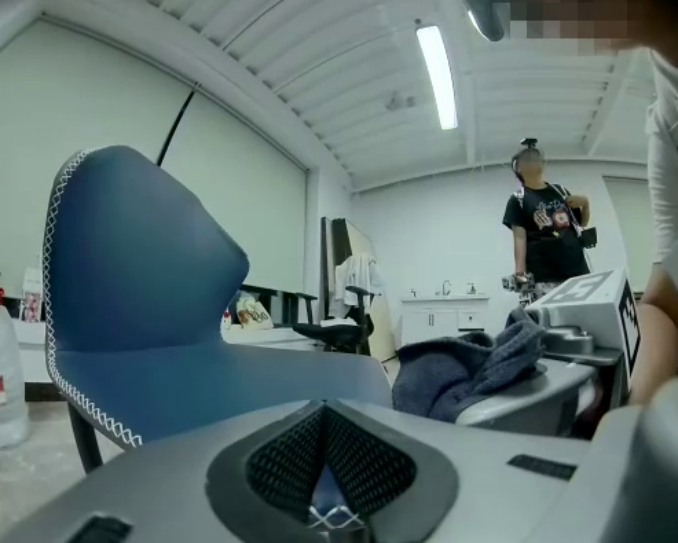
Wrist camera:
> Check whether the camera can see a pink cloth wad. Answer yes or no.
No.
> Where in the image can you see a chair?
(143,308)
